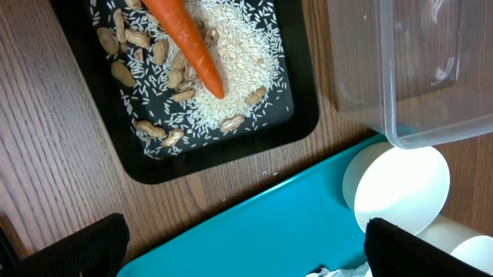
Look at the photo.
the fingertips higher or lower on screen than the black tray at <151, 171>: lower
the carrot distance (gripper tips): 16.4 cm
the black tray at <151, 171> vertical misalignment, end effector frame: down by 6.3 cm
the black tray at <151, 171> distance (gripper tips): 17.4 cm
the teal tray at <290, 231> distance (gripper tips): 24.1 cm
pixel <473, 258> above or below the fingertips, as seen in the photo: below
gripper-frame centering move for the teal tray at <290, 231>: right by 5.4 cm and down by 17.2 cm
